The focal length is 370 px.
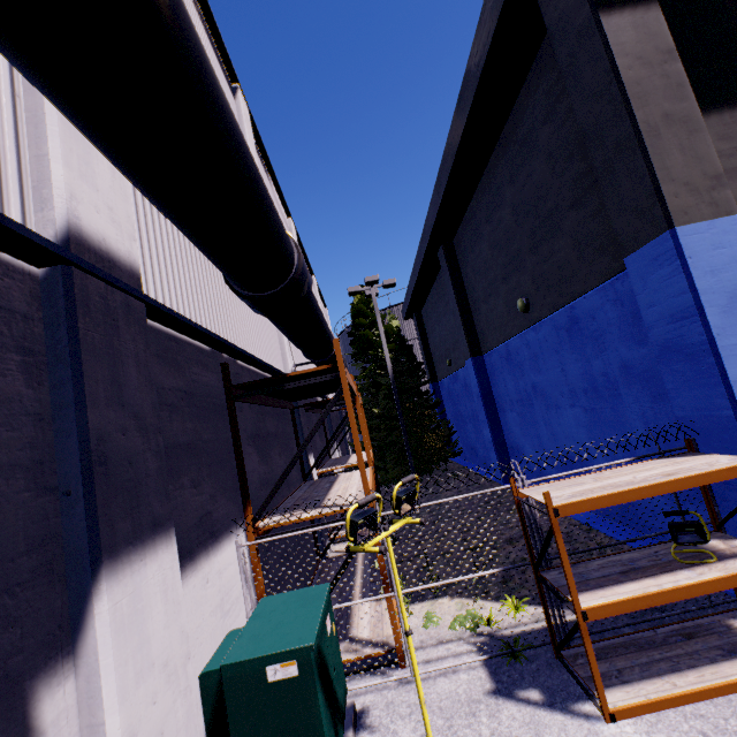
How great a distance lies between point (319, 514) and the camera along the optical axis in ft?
17.1

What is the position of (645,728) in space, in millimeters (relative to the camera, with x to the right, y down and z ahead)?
(2679, 3481, 3564)

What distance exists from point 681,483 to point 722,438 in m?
1.49

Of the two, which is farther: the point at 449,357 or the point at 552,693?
the point at 449,357

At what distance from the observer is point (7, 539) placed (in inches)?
82.9

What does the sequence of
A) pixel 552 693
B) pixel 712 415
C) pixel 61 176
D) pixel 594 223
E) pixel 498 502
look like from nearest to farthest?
pixel 61 176 < pixel 552 693 < pixel 712 415 < pixel 594 223 < pixel 498 502

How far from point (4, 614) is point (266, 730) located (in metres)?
2.51

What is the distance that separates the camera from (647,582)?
409cm

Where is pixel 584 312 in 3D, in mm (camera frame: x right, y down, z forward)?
(4617, -1194, 7879)

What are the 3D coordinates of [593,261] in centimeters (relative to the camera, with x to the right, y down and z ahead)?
(444, -210, 726)

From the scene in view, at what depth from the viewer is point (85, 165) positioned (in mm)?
3199

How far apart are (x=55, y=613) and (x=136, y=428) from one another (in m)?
1.31

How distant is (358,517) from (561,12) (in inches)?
328

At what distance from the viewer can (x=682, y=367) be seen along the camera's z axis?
5188 mm

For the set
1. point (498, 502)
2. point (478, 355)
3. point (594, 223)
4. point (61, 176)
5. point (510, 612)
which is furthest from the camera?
point (478, 355)

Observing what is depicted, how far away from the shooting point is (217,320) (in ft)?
20.2

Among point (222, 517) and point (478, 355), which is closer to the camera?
point (222, 517)

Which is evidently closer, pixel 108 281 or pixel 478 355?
pixel 108 281

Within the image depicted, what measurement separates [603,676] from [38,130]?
7.60m

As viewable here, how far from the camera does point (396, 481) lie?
61.6ft

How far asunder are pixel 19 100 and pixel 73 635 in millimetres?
3933

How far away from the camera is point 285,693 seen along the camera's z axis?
10.9 ft

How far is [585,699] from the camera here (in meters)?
4.02
